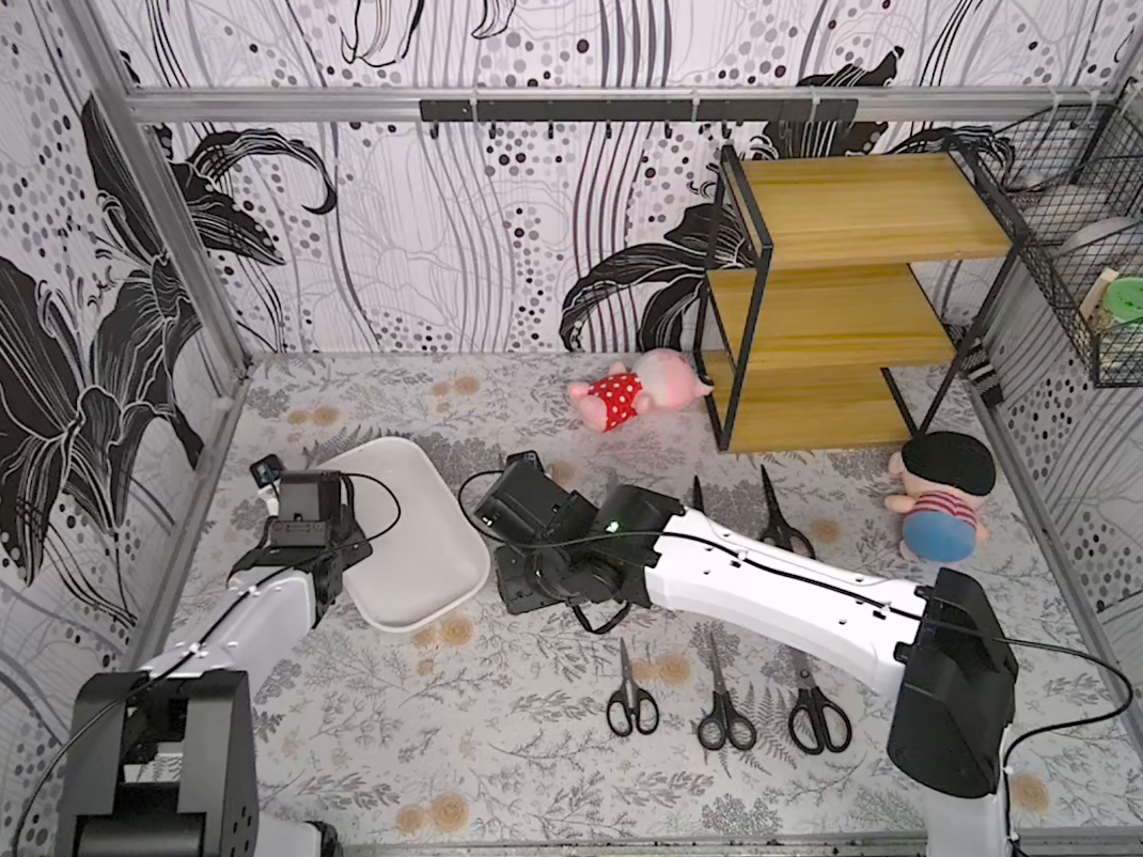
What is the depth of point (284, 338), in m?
1.254
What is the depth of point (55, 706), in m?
0.856
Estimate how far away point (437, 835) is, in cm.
80.3
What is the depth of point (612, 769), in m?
0.843
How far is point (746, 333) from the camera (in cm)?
93.0
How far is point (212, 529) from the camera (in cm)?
104.2
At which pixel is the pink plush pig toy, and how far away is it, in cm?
(663, 378), 111.8 cm
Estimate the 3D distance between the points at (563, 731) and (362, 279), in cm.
70.1
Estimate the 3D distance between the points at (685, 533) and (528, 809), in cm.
43.3
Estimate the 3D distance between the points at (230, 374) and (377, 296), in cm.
29.1
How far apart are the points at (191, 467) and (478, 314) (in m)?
0.481
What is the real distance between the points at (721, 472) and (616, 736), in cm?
39.5
